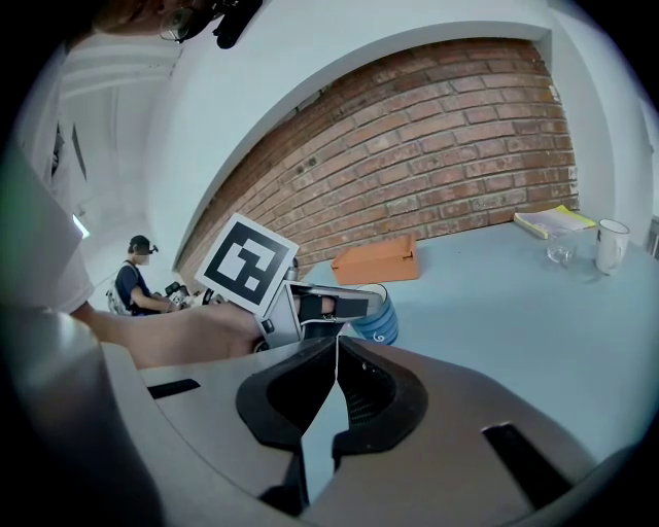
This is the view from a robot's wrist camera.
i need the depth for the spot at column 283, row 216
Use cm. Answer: 75.3 centimetres
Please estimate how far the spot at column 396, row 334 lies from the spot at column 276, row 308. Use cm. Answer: 21.2 centimetres
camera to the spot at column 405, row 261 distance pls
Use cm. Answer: 35.3 centimetres
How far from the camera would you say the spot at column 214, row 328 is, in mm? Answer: 113 millimetres
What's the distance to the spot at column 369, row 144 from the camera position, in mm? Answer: 459 millimetres
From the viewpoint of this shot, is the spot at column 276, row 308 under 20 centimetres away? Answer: Yes
